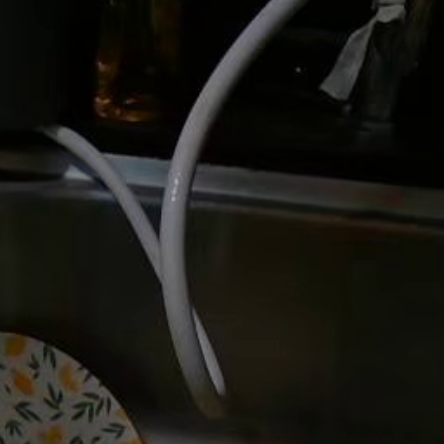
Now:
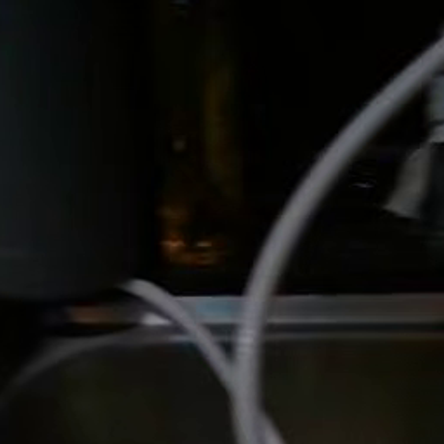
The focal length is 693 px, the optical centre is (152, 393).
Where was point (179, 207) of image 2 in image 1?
[111, 60]
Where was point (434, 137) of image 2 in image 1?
[378, 17]
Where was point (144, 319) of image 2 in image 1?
[67, 173]
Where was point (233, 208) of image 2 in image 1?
[168, 69]
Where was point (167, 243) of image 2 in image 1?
[98, 100]
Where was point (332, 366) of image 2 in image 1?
[249, 241]
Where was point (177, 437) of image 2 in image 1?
[87, 299]
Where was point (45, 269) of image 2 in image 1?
out of view
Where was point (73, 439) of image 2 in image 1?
out of view
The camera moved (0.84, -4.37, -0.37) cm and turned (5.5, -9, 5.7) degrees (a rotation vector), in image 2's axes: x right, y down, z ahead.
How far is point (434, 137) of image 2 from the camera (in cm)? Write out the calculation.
In image 1: (378, 17)
Lens distortion: small
With the camera's turn undone = (378, 17) rotated by (-5.5, 9, -5.7) degrees = (454, 54)
Disparity in y = 54 − 137 = -83 px
Pixels from centre = 54 − 393 = -339 px
Depth = (focal length × move down − pixels from centre × move ahead) / disparity = (693 × (-4.37) − (-339) × (-0.37)) / (-83) = (-3028.41 − 125.43) / (-83) = -3153.84 / (-83) = 38.0 cm
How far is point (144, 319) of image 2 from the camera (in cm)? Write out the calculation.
In image 1: (67, 173)
Lens distortion: small
With the camera's turn undone = (67, 173) rotated by (-5.5, 9, -5.7) degrees = (159, 250)
Disparity in y = 250 − 319 = -69 px
Pixels from centre = 250 − 393 = -143 px
Depth = (focal length × move down − pixels from centre × move ahead) / disparity = (693 × (-4.37) − (-143) × (-0.37)) / (-69) = (-3028.41 − 52.91) / (-69) = -3081.32 / (-69) = 44.7 cm
